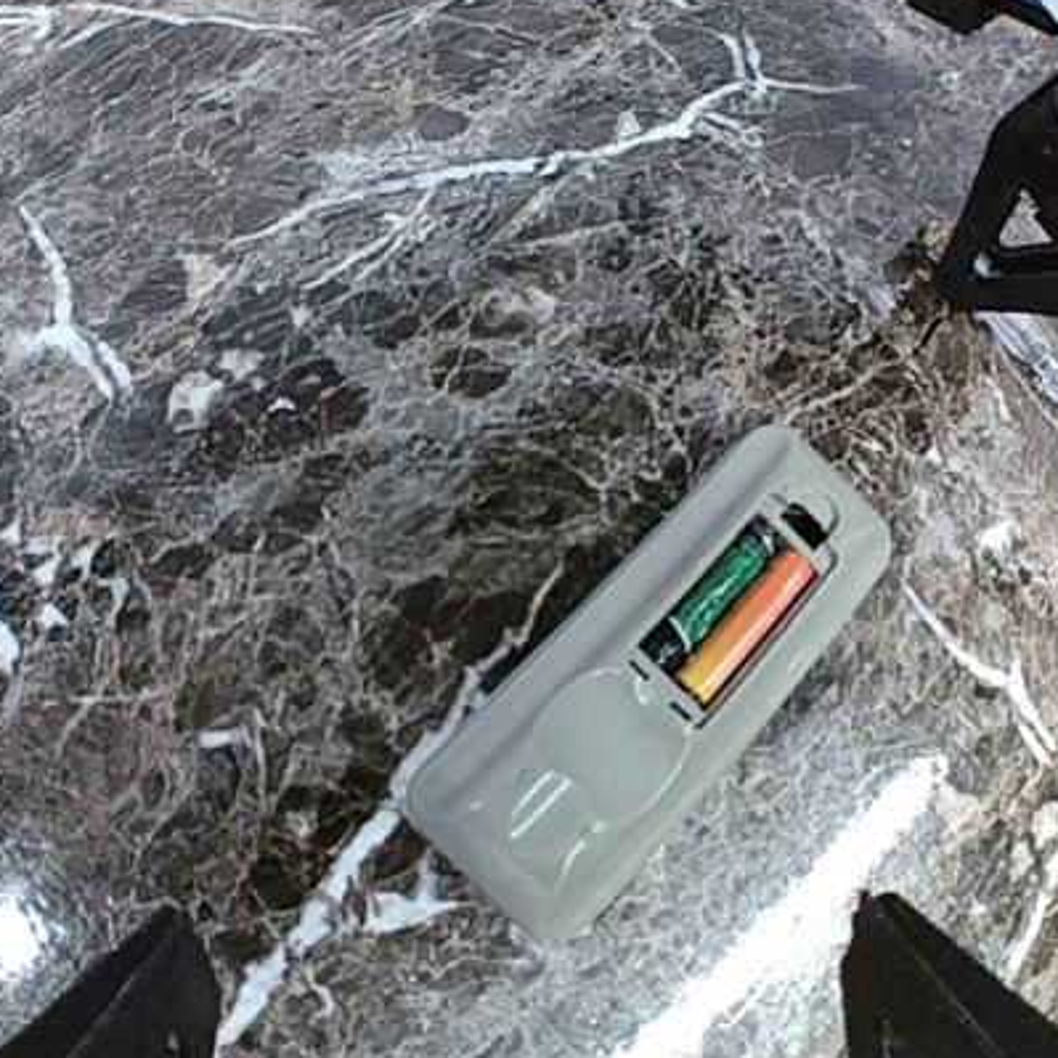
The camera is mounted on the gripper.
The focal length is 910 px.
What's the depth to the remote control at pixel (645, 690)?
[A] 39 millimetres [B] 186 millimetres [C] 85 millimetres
B
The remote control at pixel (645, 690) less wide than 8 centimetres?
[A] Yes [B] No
A
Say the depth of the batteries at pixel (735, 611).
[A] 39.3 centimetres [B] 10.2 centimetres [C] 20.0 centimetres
C
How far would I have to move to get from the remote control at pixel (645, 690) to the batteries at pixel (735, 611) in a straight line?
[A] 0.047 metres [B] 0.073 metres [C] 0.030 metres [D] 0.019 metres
C
